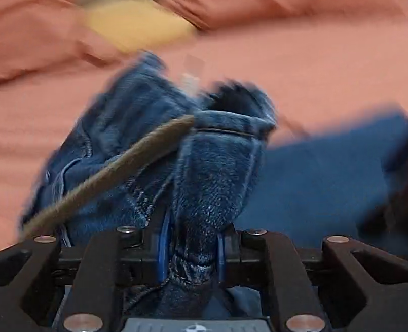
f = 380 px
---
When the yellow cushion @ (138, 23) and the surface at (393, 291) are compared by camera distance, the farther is the yellow cushion @ (138, 23).
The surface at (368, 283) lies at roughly 7 cm from the camera.
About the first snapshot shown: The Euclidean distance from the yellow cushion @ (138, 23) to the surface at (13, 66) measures 26 cm.
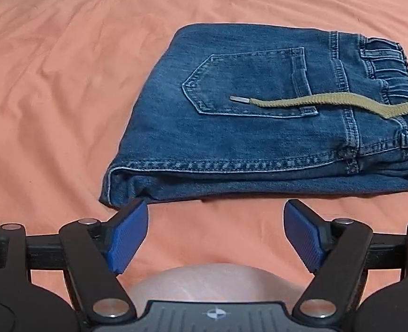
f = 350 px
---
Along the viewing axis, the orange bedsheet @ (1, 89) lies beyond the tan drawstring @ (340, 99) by 10 cm.
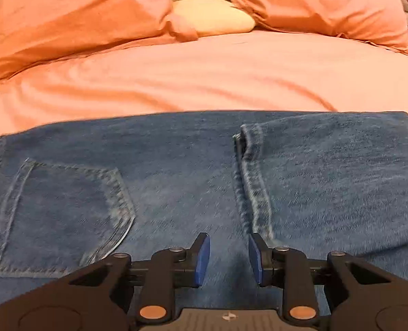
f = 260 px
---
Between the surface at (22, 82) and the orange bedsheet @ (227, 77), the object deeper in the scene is the surface at (22, 82).
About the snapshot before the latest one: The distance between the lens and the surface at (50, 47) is 48 cm.
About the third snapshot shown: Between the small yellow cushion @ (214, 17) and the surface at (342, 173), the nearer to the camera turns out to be the surface at (342, 173).
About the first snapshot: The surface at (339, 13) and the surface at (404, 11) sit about 22 cm from each other.
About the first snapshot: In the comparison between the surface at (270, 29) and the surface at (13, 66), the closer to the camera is the surface at (13, 66).
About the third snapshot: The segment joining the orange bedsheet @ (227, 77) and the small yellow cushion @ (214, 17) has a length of 30 cm.
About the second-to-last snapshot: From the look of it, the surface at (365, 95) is 31 cm from the camera.
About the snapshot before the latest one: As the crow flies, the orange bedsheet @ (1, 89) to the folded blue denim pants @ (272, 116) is 35 cm.
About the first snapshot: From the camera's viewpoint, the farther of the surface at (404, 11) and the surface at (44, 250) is the surface at (404, 11).
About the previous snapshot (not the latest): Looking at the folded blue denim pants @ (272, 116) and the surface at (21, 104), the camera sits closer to the folded blue denim pants @ (272, 116).
